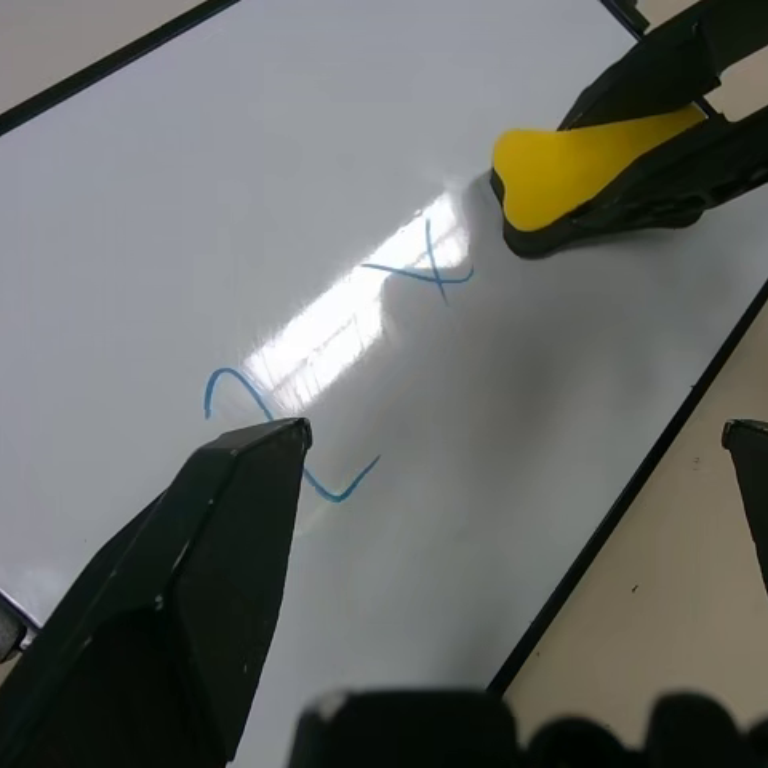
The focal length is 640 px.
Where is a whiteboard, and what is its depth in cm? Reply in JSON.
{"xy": [247, 232], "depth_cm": 17.9}
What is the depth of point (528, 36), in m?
0.231
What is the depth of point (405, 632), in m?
0.167
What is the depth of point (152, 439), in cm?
15.8
